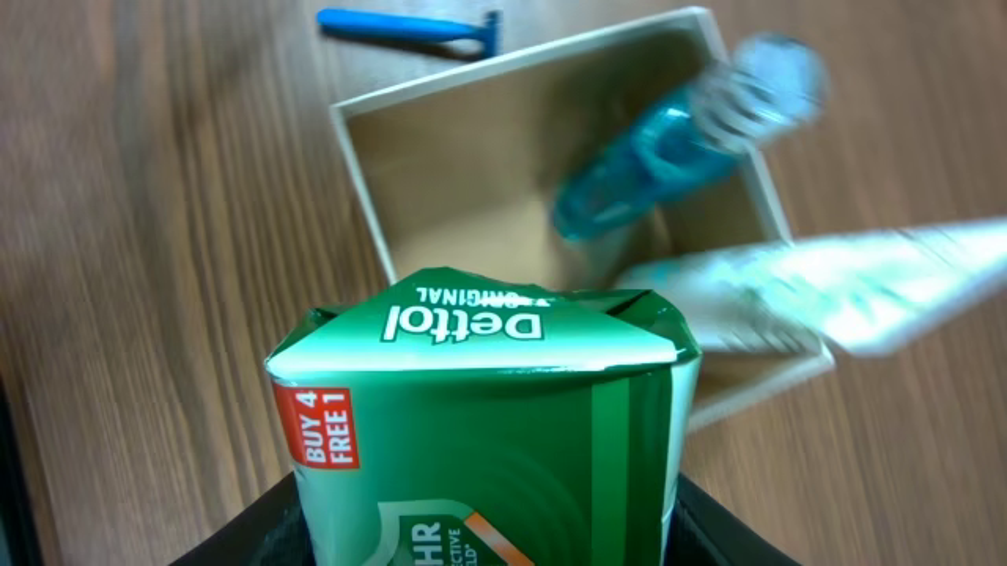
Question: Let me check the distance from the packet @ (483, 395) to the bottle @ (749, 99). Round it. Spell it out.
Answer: Six inches.

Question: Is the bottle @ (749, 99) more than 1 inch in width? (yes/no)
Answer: Yes.

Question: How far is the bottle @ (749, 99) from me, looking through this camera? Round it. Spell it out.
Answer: Seven inches.

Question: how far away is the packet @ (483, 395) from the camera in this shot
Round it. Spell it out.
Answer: Two inches.

